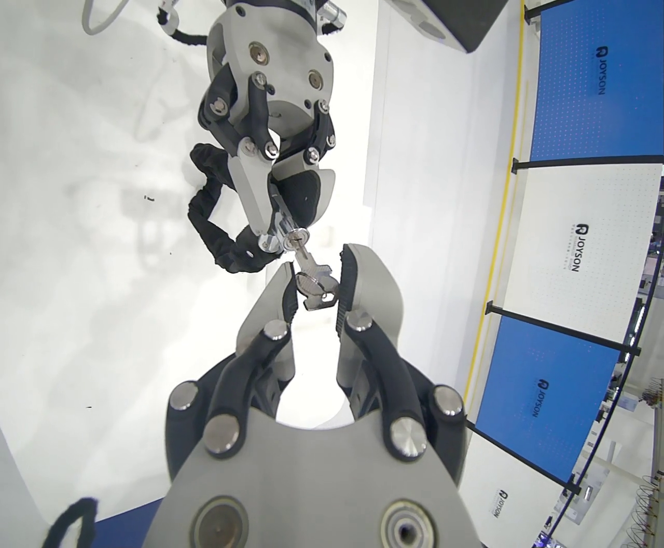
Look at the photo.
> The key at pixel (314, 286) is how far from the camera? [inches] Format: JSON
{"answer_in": 4.5}
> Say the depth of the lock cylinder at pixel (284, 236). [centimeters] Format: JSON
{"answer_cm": 15.6}
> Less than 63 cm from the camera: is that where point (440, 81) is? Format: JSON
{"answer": false}
